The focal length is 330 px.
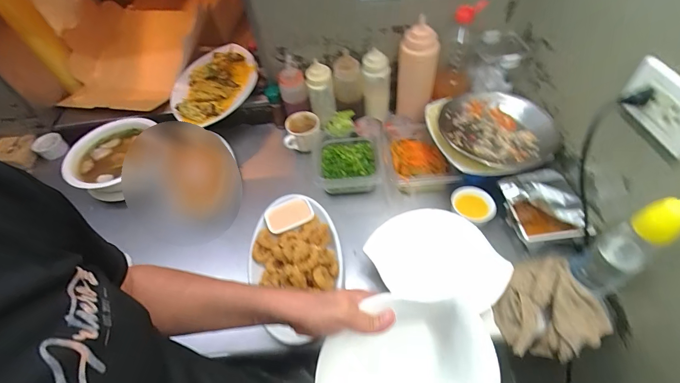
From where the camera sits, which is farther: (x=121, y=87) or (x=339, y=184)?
(x=121, y=87)

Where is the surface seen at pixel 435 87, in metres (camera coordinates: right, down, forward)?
(0.232, -0.253, 0.803)

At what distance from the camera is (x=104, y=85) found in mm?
1073

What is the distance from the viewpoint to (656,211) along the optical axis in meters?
0.393

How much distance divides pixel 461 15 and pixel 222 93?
21.75 inches

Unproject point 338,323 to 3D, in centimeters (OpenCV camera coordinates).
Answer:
(-0.2, 14.4, 35.7)

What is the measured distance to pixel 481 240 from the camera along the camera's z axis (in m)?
0.560

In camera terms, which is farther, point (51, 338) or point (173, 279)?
point (173, 279)

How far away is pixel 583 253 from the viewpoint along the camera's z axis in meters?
0.521

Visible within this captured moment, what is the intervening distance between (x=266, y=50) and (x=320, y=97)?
15.8cm

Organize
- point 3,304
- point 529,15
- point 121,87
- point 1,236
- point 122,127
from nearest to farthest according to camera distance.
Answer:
point 3,304, point 1,236, point 529,15, point 122,127, point 121,87

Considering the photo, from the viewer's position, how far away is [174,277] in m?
0.396

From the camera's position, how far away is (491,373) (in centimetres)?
36.1

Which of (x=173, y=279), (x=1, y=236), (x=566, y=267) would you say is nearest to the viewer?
(x=1, y=236)

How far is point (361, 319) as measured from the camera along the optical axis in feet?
1.181

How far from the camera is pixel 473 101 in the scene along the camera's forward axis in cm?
68.5

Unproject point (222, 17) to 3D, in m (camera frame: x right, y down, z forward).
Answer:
(-0.331, -0.490, 0.926)

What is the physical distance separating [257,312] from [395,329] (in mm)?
180

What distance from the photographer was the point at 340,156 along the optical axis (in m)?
0.760

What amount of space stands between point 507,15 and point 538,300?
23.20 inches

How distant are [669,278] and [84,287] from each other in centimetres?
75.1

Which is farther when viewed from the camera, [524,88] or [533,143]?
[524,88]
